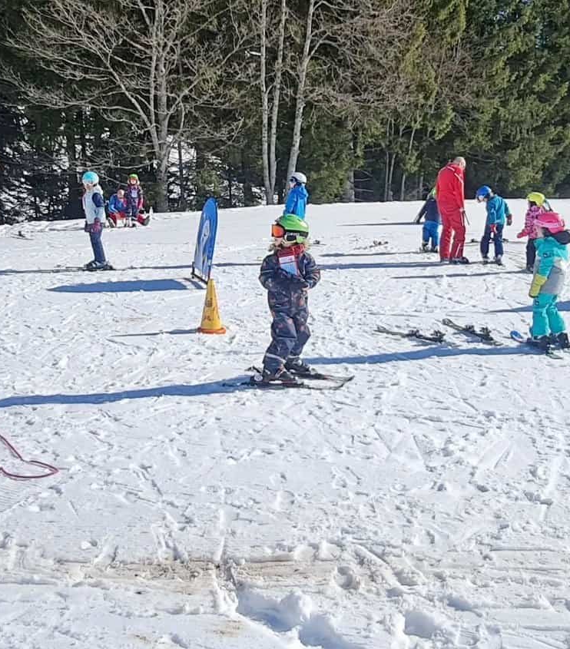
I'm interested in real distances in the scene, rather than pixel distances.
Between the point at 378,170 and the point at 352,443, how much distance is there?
31.0 meters

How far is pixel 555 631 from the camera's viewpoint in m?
3.24

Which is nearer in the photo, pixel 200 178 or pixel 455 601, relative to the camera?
pixel 455 601

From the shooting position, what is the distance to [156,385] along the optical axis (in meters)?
6.76

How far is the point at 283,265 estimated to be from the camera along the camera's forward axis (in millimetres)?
6204

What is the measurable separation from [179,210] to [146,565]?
28853 mm

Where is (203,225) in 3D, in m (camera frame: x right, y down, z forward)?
(-1.36, -1.67, 11.12)

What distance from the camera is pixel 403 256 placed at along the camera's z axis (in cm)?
1380

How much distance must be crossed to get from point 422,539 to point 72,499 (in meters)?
2.29

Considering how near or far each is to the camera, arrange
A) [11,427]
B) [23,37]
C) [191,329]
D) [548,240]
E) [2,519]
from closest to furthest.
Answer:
[2,519], [11,427], [548,240], [191,329], [23,37]

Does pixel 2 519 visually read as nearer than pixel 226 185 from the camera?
Yes

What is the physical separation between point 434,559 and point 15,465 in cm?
311

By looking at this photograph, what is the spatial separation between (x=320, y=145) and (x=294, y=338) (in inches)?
955

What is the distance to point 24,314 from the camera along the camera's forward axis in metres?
9.78

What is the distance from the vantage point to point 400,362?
737 centimetres

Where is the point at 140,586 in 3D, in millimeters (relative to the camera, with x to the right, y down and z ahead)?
(-768, 1385, 3676)

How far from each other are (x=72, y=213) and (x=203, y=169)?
701cm

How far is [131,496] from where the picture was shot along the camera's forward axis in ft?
15.1

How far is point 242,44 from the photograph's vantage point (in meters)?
27.2

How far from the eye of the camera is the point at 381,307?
9762 millimetres

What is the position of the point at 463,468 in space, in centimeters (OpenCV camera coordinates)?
(130, 103, 490)

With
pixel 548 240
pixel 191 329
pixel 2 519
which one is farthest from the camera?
pixel 191 329

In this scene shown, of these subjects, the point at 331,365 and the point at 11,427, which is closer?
the point at 11,427
